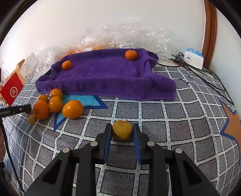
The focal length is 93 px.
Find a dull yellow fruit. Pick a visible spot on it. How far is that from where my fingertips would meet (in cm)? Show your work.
Where the fingertips would meet: pixel (123, 128), depth ≈ 12.9 cm
Dull yellow fruit: pixel (122, 131), depth ≈ 9.7 cm
Ahead = object depth - fingertip depth = 9.7 - 12.9 = -3.2 cm
Right of the fingertips ≈ 0.0 cm
Down from the fingertips ≈ -0.5 cm
Distance = sqrt(ahead^2 + right^2 + down^2) = sqrt((-3.2)^2 + 0.0^2 + (-0.5)^2) = 3.2 cm
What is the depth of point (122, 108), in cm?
15.7
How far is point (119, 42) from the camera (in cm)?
33.4
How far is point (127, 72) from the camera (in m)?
0.223
